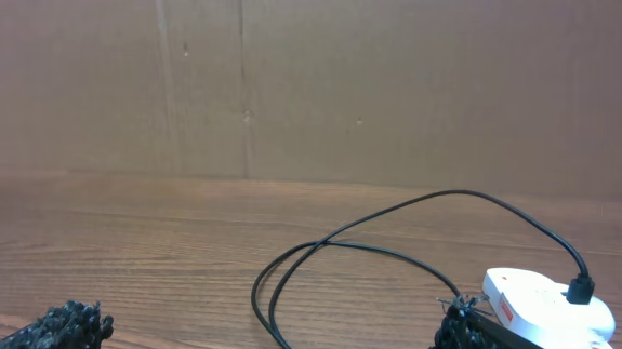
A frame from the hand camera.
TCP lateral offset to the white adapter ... Right: 22 centimeters.
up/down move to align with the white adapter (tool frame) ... Down: 13 centimeters.
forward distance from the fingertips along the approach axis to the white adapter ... 12 centimeters.
